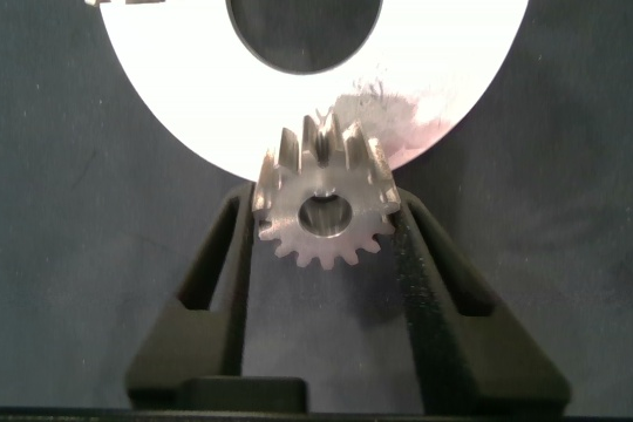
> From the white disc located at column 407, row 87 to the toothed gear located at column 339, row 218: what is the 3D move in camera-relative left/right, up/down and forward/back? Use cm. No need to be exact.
left: 3 cm, down: 5 cm and back: 1 cm
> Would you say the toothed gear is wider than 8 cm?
no
